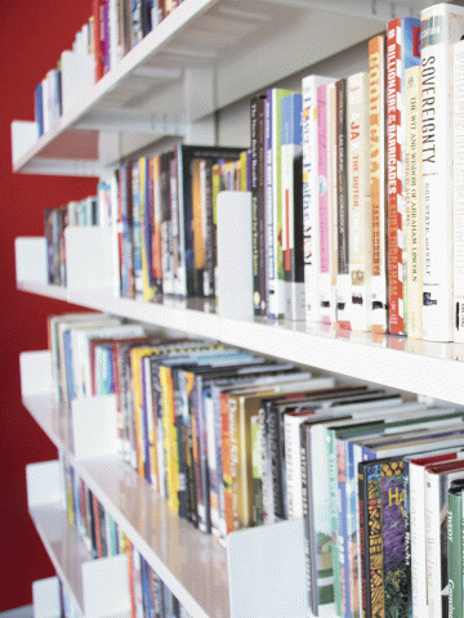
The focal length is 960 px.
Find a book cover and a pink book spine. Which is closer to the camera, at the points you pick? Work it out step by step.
Book cover: pixel (395, 160), depth ≈ 74.5 cm
Pink book spine: pixel (322, 191), depth ≈ 83.4 cm
Compare the depths: 74.5 < 83.4
Closer: book cover
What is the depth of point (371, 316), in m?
0.794
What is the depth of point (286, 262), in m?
0.906
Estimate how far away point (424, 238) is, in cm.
72.0
